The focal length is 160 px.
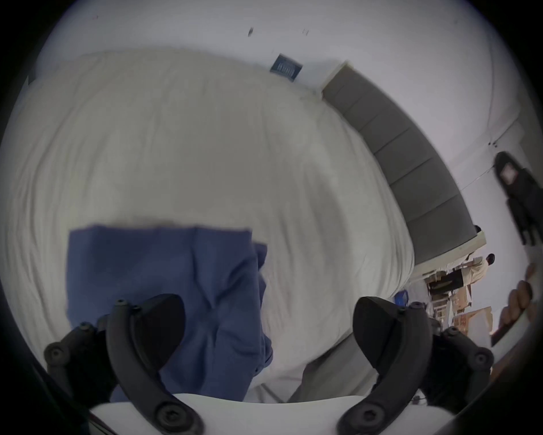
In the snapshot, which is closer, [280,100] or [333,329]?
[333,329]

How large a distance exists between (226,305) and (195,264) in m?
0.06

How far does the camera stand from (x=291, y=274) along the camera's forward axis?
9.03 inches

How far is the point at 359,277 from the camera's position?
11.87 inches

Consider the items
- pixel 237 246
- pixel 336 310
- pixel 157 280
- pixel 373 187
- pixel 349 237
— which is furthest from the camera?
pixel 373 187

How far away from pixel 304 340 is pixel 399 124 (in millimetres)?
804

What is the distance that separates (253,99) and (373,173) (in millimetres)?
498

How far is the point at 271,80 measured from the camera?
556 mm

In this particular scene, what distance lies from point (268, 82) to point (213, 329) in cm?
75.8

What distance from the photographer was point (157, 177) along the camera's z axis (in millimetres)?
180

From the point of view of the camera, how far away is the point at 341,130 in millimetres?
596

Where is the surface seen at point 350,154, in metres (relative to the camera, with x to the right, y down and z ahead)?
(0.286, -0.227, 0.519)

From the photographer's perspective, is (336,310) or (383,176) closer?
(336,310)

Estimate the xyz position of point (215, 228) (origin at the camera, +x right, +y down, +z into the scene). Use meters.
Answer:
(-0.067, 0.014, 0.187)

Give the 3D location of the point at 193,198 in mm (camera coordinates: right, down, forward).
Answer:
(-103, -25, 199)

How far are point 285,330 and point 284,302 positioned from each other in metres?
0.04

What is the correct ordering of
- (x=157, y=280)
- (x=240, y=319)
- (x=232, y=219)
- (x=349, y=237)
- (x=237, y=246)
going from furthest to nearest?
(x=349, y=237), (x=232, y=219), (x=237, y=246), (x=240, y=319), (x=157, y=280)

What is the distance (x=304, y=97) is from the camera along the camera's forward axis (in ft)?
2.02

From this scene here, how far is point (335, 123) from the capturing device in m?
0.61

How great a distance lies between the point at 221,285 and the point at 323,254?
0.18m

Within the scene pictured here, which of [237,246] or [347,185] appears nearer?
[237,246]

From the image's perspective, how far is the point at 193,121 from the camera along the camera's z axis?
243 mm

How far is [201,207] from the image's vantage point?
200mm
